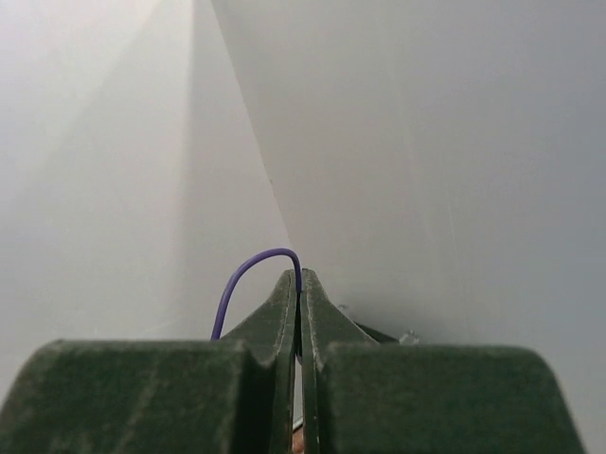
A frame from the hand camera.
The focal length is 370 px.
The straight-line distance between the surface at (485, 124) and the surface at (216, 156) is 0.51 meters.
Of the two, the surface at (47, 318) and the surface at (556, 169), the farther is the surface at (47, 318).
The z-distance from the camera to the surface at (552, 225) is 0.37 meters.
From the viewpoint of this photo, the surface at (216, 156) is 0.74 meters away.
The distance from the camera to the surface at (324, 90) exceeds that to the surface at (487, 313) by 0.10 meters.
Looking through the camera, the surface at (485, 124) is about 0.39 meters away.
